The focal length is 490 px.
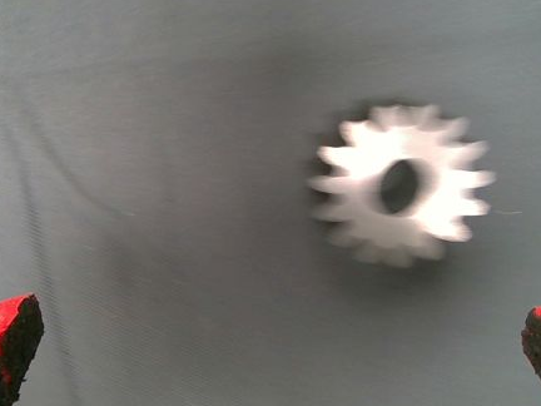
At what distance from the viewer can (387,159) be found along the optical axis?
5.65 inches

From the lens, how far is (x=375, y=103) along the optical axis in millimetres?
146

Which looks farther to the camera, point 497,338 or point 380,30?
point 497,338

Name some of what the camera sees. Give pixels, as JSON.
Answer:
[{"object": "smaller gear", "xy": [405, 184]}]

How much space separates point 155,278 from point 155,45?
72 millimetres

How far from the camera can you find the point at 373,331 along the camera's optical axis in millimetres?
169

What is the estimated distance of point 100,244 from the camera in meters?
0.15

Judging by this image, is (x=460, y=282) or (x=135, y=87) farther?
(x=460, y=282)

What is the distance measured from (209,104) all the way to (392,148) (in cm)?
5.5

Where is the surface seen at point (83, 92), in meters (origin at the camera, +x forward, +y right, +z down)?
(0.140, -0.055, -0.032)

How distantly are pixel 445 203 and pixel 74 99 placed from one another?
114 millimetres

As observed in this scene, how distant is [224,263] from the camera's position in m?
0.16

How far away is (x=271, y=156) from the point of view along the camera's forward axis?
149 mm

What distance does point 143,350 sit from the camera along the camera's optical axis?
16.4 centimetres

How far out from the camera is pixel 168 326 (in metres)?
0.16

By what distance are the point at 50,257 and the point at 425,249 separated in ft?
0.39

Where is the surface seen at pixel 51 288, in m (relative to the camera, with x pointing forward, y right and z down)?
(0.156, -0.072, 0.028)
